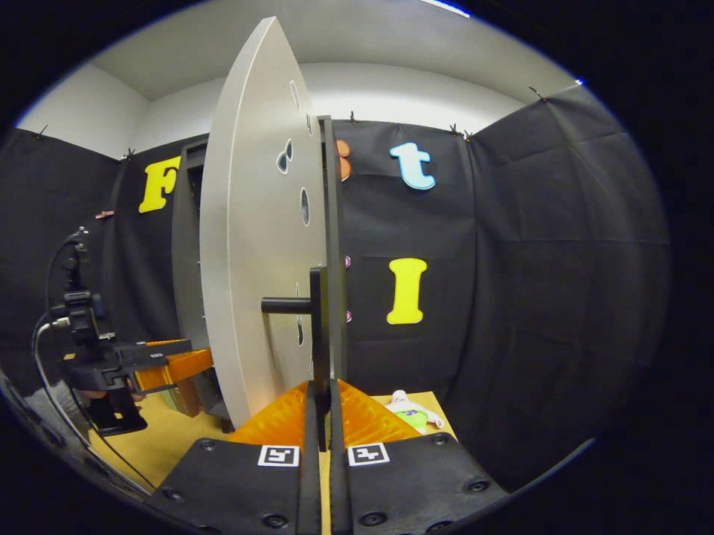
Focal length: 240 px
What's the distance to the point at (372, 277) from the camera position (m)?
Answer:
Its depth is about 0.897m.
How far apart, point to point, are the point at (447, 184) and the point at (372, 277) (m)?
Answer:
~0.572m
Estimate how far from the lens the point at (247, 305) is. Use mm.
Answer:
I'd estimate 97mm.
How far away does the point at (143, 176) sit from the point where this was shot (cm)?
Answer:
68.1cm.
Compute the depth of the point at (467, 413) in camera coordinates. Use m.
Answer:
Close to 0.861m.
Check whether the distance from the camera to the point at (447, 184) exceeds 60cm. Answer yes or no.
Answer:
Yes.
